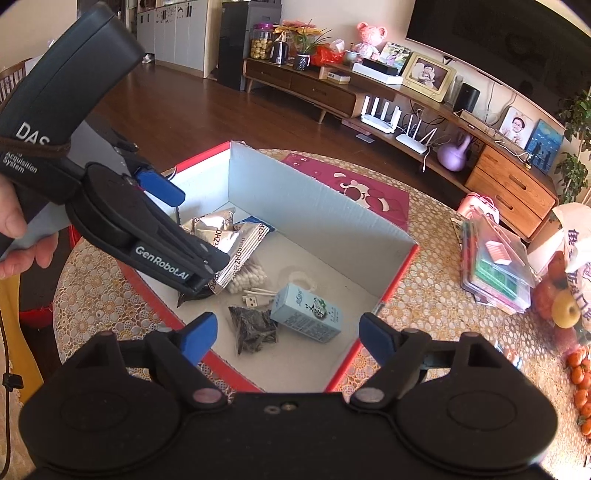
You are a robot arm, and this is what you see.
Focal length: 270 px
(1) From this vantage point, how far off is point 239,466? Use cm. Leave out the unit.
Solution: 3.8
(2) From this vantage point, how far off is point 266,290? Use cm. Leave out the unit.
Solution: 30.9
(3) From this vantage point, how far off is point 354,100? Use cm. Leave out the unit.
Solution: 150.0
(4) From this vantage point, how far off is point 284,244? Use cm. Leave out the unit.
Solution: 36.8
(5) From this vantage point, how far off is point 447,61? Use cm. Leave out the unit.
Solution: 118.4
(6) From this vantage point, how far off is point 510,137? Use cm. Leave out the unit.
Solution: 114.9
